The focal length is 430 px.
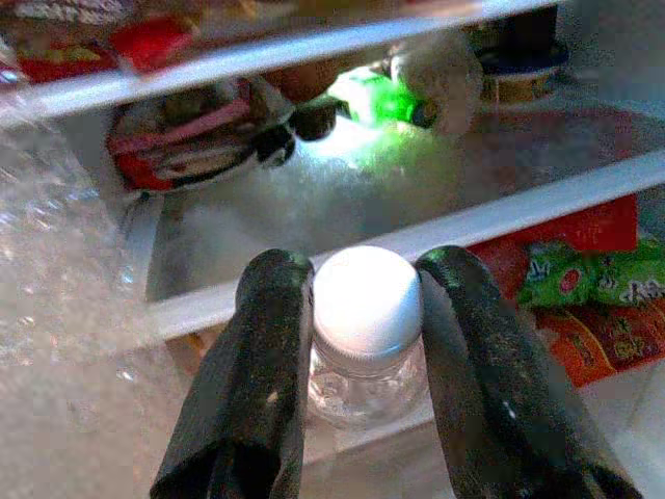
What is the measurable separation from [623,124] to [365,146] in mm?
274

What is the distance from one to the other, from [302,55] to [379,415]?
0.183 meters

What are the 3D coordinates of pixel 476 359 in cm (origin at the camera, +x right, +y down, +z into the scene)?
(2.1, 1.6, 6.2)

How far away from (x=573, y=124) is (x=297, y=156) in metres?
0.312

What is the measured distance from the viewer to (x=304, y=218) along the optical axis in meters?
0.411

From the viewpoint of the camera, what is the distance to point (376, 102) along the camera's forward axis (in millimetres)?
536

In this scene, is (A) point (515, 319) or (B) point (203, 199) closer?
(A) point (515, 319)

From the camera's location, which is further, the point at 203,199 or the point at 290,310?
the point at 203,199

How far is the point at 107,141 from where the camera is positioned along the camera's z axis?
0.448 meters

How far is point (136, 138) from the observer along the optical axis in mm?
453

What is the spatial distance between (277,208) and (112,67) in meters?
0.234

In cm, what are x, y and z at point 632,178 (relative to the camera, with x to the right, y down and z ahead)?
(24.6, -5.8, 35.0)

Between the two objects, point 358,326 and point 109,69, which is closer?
point 358,326

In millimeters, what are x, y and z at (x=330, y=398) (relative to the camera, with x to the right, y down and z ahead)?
(-1, 39, 109)

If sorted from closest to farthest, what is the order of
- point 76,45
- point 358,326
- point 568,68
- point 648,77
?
point 358,326 < point 76,45 < point 648,77 < point 568,68

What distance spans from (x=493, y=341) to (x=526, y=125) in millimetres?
482

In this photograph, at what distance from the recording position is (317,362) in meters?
0.100

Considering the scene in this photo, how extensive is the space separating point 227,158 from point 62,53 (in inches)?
10.69

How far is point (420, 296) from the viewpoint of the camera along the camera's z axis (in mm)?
92

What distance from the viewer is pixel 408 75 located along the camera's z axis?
50.1 cm

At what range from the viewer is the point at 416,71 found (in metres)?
0.496

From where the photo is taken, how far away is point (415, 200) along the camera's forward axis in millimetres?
398

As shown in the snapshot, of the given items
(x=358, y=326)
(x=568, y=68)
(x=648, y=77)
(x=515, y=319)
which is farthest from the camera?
(x=568, y=68)
